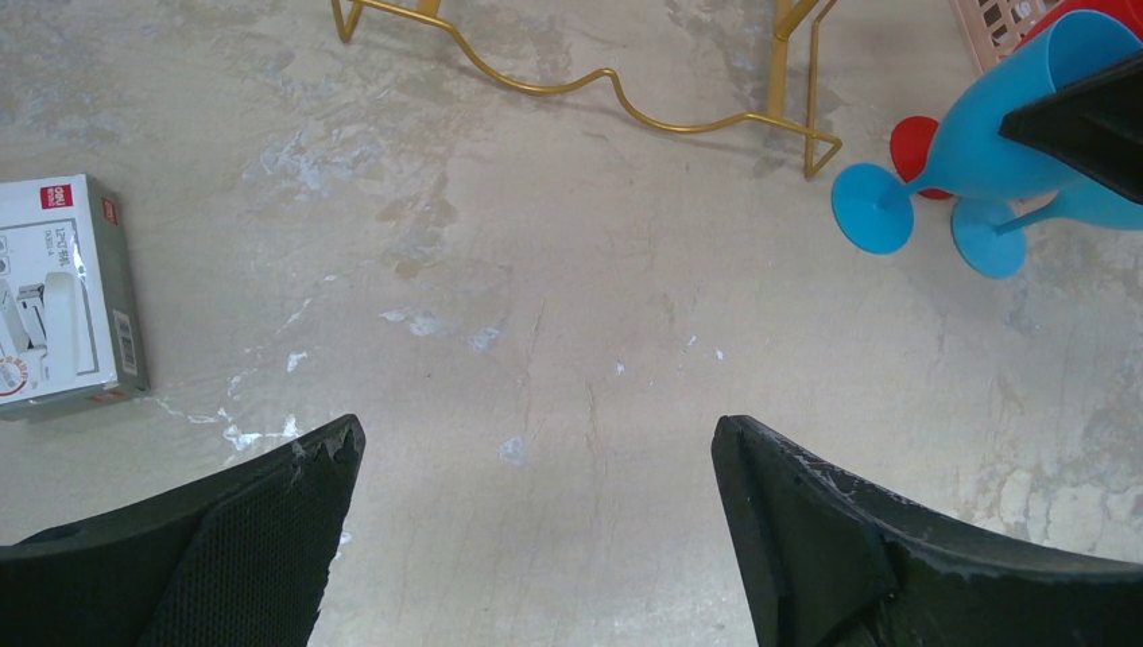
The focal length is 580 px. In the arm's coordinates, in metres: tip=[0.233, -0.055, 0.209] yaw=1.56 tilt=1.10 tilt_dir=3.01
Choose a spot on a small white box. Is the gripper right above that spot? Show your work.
Small white box: pixel (73, 367)
Going straight down, the gripper lands at: (483, 456)
Error right in the image ≈ -0.195 m
Error up in the image ≈ 0.036 m
Image right, in the arm's axes = (cos(yaw), sin(yaw)) = (cos(1.56), sin(1.56)) = (0.011, 1.000)
Image up, in the arm's axes = (-sin(yaw), cos(yaw)) = (-1.000, 0.011)
Move = error right × image right + error up × image up = -0.195 × (0.011, 1.000) + 0.036 × (-1.000, 0.011) = (-0.038, -0.195) m
Target = tip + move = (0.233, -0.055) + (-0.038, -0.195) = (0.195, -0.250) m
Length of the move = √((-0.038)² + (-0.195)²) = 0.199 m
Lined up (within 0.02 m)? 0.199 ≥ 0.02, so no
